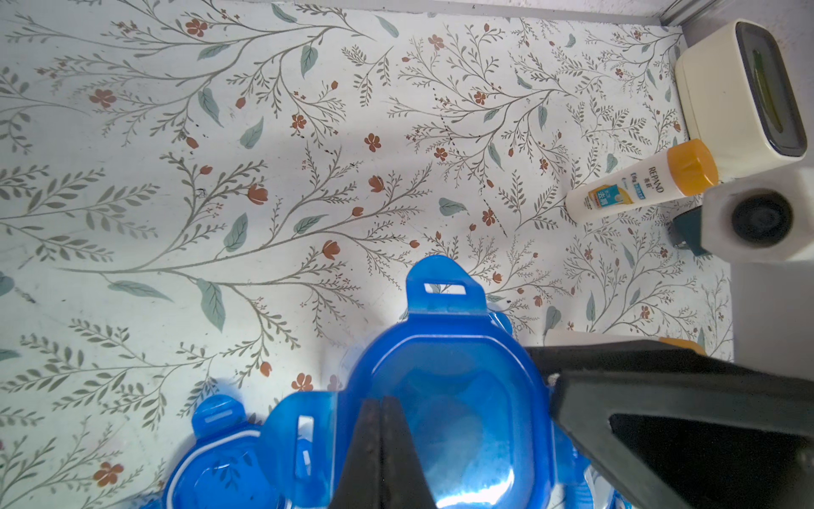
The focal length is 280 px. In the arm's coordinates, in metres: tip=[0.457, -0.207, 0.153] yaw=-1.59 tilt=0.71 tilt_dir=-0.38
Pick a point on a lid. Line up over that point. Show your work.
Lid: at (466, 396)
Where the gripper would land: (335, 352)
Gap right in the picture ≈ 0.030 m
Gap up in the picture ≈ 0.003 m
Picture right, in the arm's axes = (cos(yaw), sin(yaw)) = (cos(-1.59), sin(-1.59)) = (-0.019, -1.000)
Picture up, in the arm's axes = (-sin(yaw), cos(yaw)) = (1.000, -0.019)
Move = gap right × picture right + gap up × picture up = 0.030 × (-0.019, -1.000) + 0.003 × (1.000, -0.019) = (0.002, -0.030) m
New position = tip + move = (0.457, -0.207) + (0.002, -0.030) = (0.459, -0.237) m
Length of the move = √(0.002² + (-0.030)²) = 0.030 m
Lined up before moving (within 0.02 m)? 0.030 ≥ 0.02, so no
